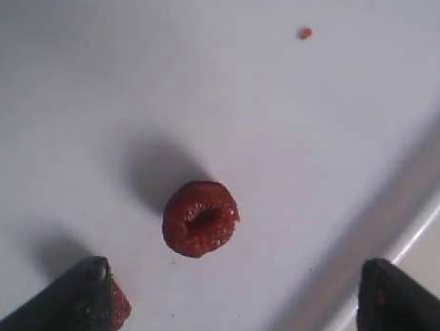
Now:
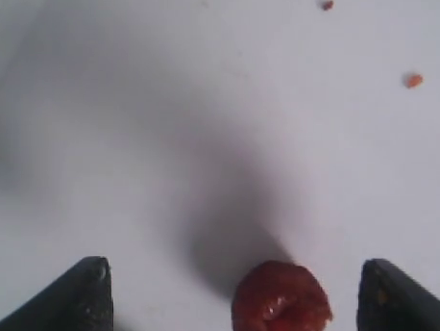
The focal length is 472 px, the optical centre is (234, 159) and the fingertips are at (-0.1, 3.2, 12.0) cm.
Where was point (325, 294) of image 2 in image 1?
[234, 202]
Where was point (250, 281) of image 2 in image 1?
[176, 196]
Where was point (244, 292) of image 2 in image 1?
[172, 204]
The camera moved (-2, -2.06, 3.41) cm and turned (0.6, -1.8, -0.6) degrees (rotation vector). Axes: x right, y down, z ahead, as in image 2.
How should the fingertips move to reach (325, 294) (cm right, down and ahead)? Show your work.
Same point in image 1: (234, 202)
Lens distortion: small
Without the rotation = (234, 202) rotated by (-0.6, 1.8, 0.6) degrees = (248, 207)
Parallax in y = 207 - 294 = -87 px
Pixels from centre = 207 - 159 = 48 px
Depth = (focal length * move down - pixels from centre * move ahead) / parallax = (472 * (-2.06) - 48 * 3.41) / (-87) = (-972.32 - 163.68) / (-87) = -1136 / (-87) = 13.1 cm
Right of the camera = (x - centre x) * depth / focal length = (325 - 234) * 13.1 / 472 = 2.5 cm
Down from the camera = (y - centre y) * depth / focal length = (294 - 159) * 13.1 / 472 = 3.7 cm
Offset = (right, down, depth) - fingertips = (2.5, 3.7, 13.1) - (-0.1, 3.2, 12.0) = (2.6, 0.5, 1.1) cm
Between the fingers? maybe
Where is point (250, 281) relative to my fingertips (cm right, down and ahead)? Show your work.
Same point in image 1: (176, 196)
Lens distortion: small
Without the rotation = (176, 196) rotated by (-0.6, 1.8, 0.6) degrees = (191, 200)
Parallax in y = 200 - 281 = -81 px
Pixels from centre = 200 - 159 = 41 px
Depth = (focal length * move down - pixels from centre * move ahead) / parallax = (472 * (-2.06) - 41 * 3.41) / (-81) = (-972.32 - 139.81) / (-81) = -1112.13 / (-81) = 13.7 cm
Right of the camera = (x - centre x) * depth / focal length = (250 - 234) * 13.7 / 472 = 0.5 cm
Down from the camera = (y - centre y) * depth / focal length = (281 - 159) * 13.7 / 472 = 3.5 cm
Offset = (right, down, depth) - fingertips = (0.5, 3.5, 13.7) - (-0.1, 3.2, 12.0) = (0.6, 0.3, 1.7) cm
Between the fingers? maybe
